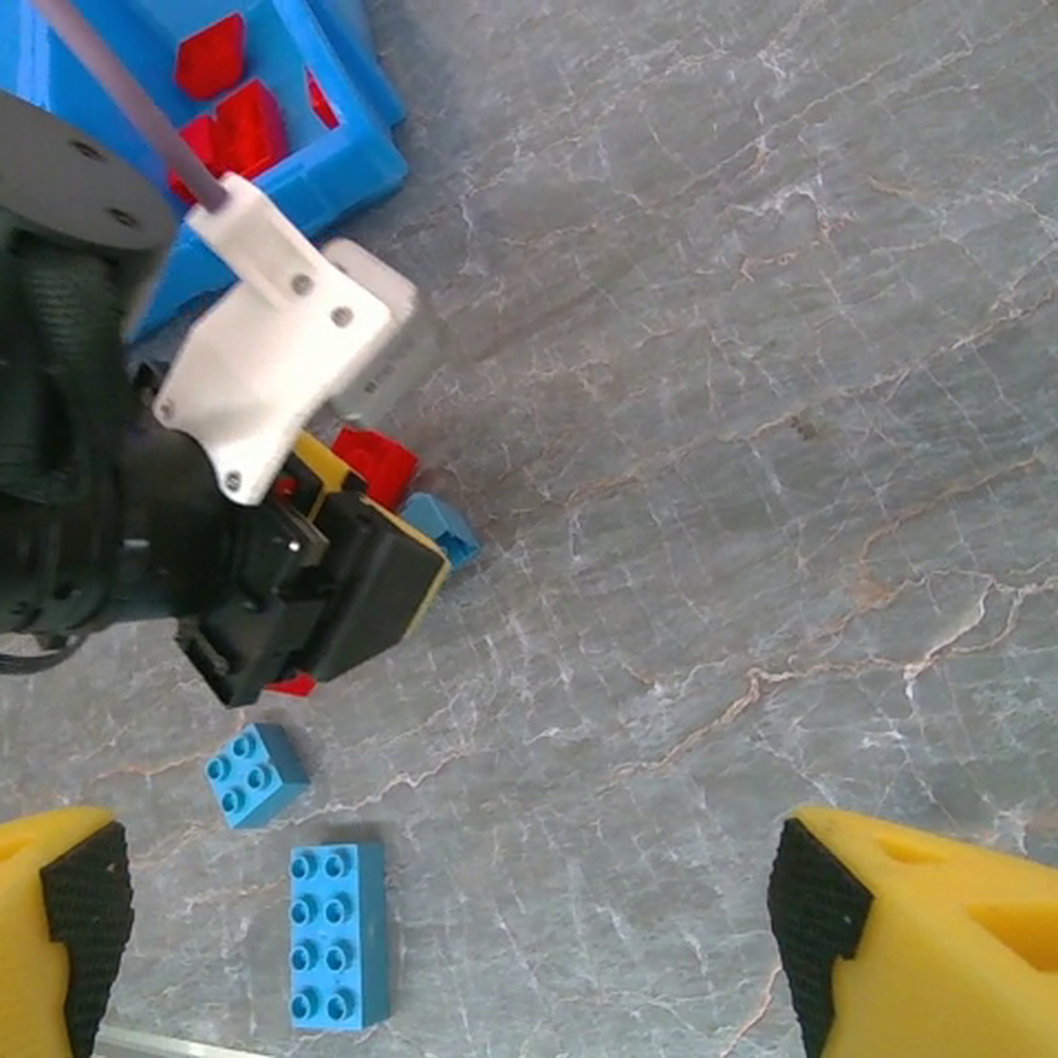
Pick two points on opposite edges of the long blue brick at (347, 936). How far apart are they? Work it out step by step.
True span ≈ 3.6 cm
Opposite edges: (291, 938), (386, 935)
Span in the image = √((386 − 291)² + (938 − 935)²) = 95 px
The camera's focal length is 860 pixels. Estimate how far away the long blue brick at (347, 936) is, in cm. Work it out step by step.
Distance = focal length × true span / span in the image = 860 × 3.6 / 95 = 32.6 cm
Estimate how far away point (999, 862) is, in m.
0.08
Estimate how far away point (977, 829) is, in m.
0.26
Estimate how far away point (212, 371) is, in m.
0.24
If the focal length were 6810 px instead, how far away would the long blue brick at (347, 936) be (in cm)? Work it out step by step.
Distance = focal length × true span / span in the image = 6810 × 3.6 / 95 = 258.1 cm
